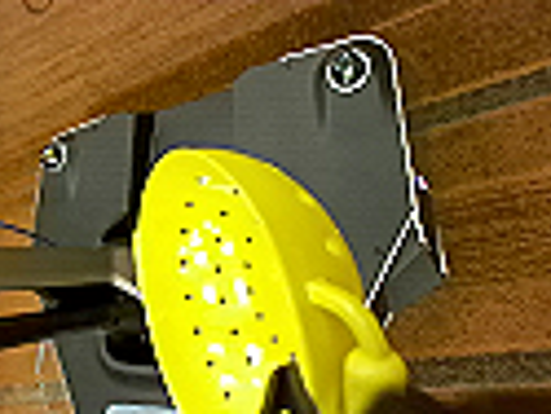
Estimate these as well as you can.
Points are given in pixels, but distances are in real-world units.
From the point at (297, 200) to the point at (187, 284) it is 91 millimetres.
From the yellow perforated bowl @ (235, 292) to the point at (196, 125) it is 488 millimetres.
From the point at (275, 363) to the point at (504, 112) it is 658 millimetres.
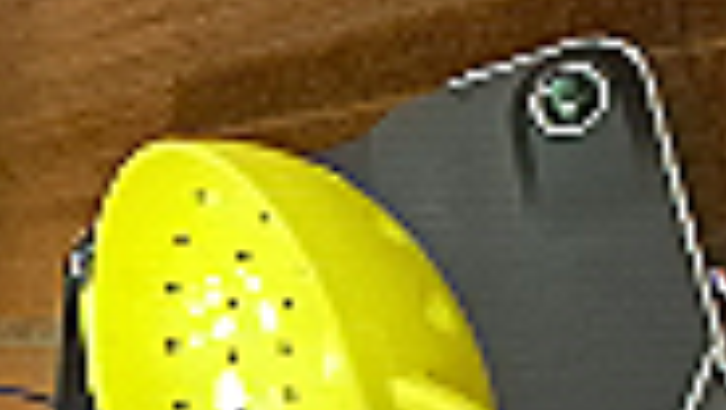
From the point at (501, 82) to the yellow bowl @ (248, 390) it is 400 millimetres.
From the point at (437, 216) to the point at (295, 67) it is 530 millimetres.
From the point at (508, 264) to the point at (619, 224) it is 80 millimetres.
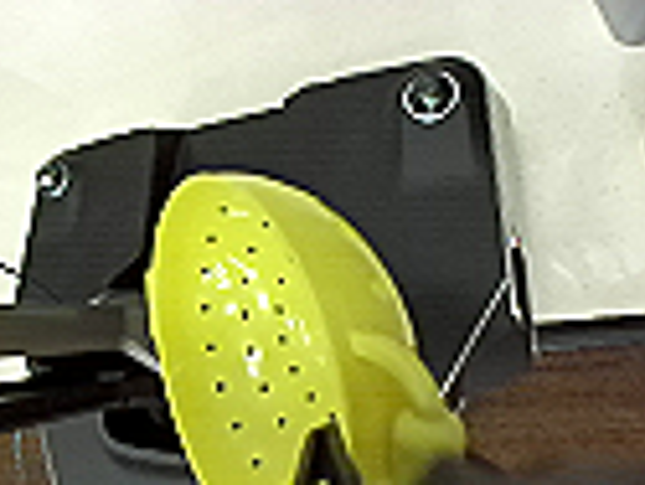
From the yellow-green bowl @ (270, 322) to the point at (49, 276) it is 549 millimetres.
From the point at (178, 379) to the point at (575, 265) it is 612 millimetres.
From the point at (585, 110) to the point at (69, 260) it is 746 millimetres.
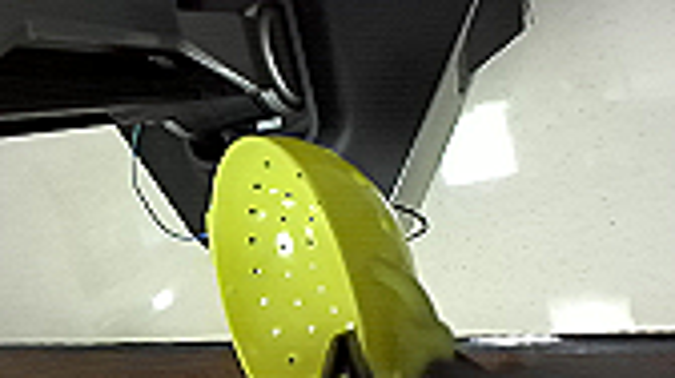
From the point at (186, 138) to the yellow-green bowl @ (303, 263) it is 370 millimetres.
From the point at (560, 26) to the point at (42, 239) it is 1728 millimetres.
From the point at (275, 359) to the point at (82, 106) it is 203 millimetres.
